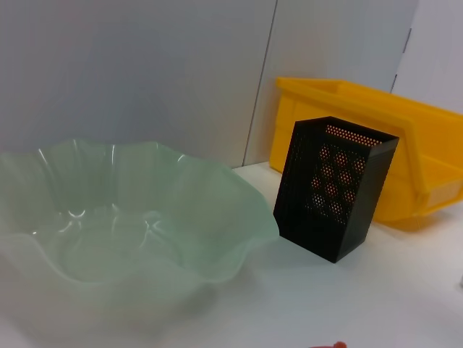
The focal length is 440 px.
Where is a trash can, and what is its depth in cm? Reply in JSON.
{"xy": [362, 117], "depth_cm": 47.7}
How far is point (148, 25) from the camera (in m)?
0.400
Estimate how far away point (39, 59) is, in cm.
33.8
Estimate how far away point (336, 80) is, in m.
0.640
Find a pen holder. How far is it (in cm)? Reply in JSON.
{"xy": [334, 188], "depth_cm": 38.0}
